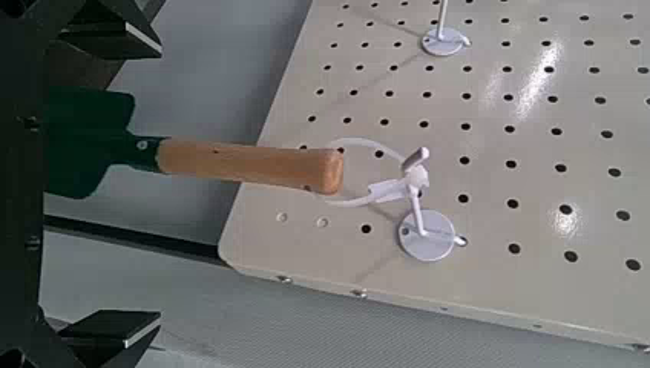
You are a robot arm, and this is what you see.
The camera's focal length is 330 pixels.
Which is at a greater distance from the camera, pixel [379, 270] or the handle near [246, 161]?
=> pixel [379, 270]
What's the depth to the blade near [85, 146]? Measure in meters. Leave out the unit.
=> 0.168
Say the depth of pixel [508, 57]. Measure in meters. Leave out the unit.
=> 0.259
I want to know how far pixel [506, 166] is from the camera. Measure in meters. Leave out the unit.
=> 0.216
